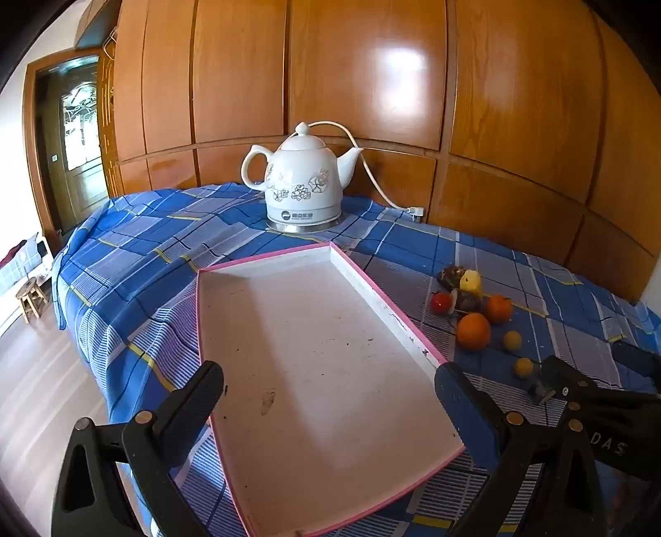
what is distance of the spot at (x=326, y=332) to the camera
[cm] 25.5 cm
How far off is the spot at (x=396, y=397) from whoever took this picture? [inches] 7.7 in
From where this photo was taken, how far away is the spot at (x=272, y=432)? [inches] 6.6 in
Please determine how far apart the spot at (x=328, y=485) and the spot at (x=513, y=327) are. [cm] 29.4 cm
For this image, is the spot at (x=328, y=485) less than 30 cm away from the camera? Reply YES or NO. YES
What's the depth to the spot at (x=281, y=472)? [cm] 14.3 cm
